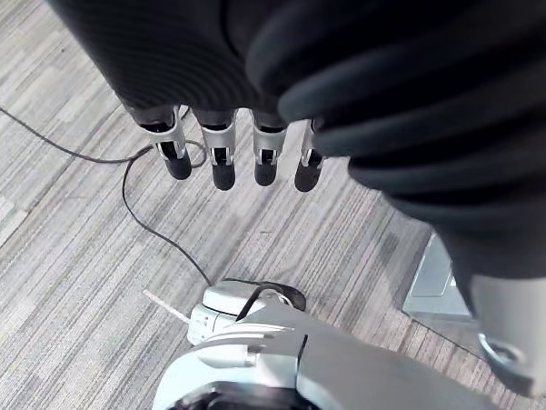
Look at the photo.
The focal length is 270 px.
(1) Give me the direct distance from point (459, 368) to point (38, 218).
1: 0.464 metres 2: 1.018 metres 3: 4.901 metres 4: 2.234 metres
Solution: 2
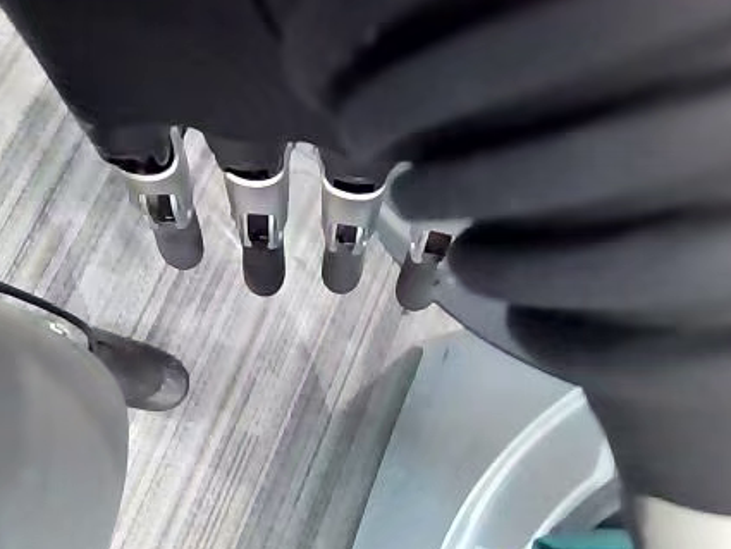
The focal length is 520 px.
(2) Give me the direct distance from point (649, 241) to point (406, 439).
1: 0.567 metres 2: 0.290 metres
Solution: 1
